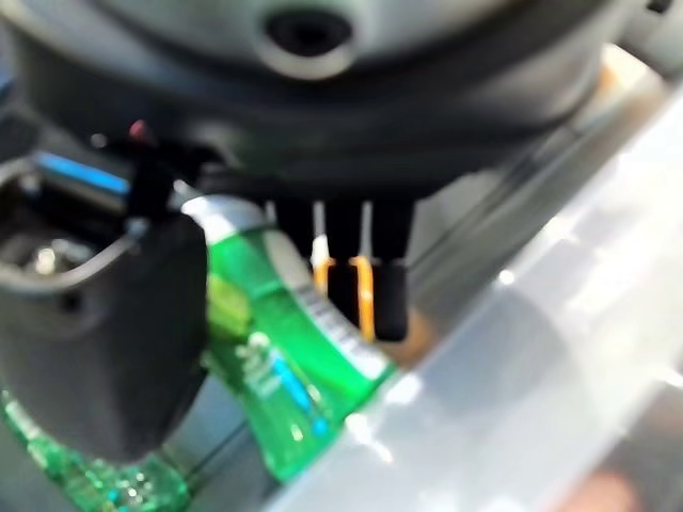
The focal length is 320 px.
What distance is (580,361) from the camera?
83 millimetres

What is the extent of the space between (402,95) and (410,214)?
0.256 feet

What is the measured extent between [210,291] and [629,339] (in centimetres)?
10.5

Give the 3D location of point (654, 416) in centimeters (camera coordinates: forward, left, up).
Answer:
(7.9, -7.9, -3.8)

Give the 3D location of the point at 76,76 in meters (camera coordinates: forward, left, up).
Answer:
(0.045, 0.037, 0.027)

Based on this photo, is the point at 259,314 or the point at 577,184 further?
the point at 577,184

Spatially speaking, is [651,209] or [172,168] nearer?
[172,168]

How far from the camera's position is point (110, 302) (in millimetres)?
47

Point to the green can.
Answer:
(287,363)

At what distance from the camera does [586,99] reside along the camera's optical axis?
6.1cm

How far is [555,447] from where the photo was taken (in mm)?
79

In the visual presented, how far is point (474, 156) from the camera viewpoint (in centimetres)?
5.9

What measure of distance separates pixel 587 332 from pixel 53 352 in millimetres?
113

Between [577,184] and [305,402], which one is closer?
[305,402]

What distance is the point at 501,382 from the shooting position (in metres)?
0.080

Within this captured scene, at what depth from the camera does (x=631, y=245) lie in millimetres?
88

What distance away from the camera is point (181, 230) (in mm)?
56
